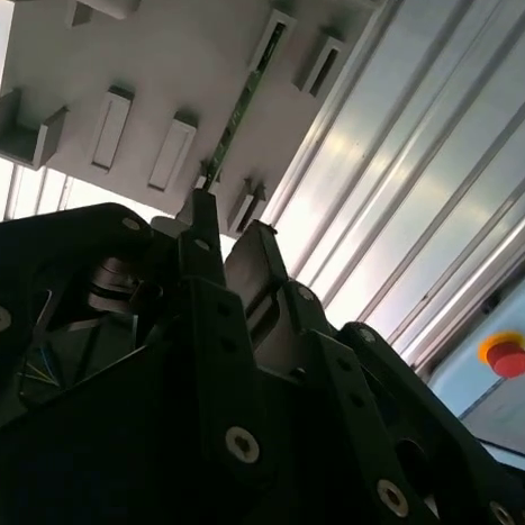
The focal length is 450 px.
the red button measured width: 0.030 meters
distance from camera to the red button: 0.353 meters
